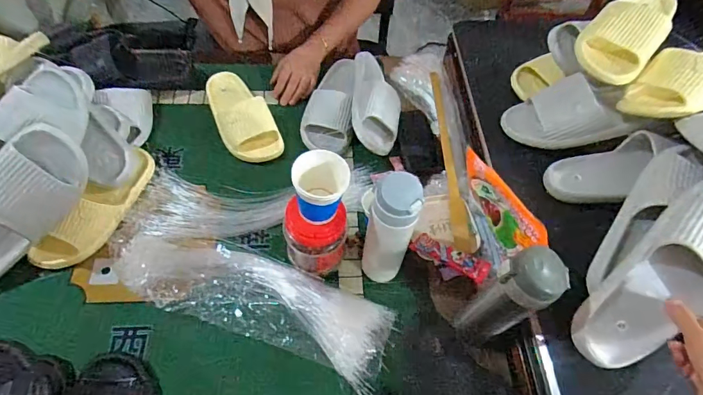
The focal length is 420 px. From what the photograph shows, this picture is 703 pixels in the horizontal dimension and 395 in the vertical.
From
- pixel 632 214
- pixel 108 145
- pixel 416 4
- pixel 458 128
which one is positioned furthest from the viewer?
pixel 416 4

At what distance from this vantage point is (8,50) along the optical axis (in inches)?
29.90

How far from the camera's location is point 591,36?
67.2cm

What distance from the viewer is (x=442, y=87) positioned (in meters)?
0.914

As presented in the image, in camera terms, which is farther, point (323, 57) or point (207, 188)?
point (323, 57)

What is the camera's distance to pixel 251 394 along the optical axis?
600 mm

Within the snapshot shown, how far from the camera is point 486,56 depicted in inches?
67.17

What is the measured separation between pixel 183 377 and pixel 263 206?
1.035ft

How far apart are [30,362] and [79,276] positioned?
0.208 meters

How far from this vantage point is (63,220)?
2.194ft

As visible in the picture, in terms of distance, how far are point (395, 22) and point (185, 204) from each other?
1.790 meters

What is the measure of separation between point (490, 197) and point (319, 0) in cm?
66.4

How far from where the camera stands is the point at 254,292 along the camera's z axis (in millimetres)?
667

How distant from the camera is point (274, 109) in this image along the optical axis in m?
0.900

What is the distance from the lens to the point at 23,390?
48.1cm

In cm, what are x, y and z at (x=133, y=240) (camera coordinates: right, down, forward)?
(-33.4, 6.5, 64.9)

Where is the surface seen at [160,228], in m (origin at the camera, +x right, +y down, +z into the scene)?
(-0.316, 0.051, 0.703)

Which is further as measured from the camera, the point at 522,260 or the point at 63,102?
the point at 63,102

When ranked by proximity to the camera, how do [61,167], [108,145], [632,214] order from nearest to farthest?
[632,214] → [61,167] → [108,145]

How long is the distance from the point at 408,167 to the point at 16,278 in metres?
0.687

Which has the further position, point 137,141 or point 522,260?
point 137,141

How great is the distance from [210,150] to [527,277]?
64.5 centimetres

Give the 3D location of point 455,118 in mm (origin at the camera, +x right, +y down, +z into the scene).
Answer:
(223, -170, 910)
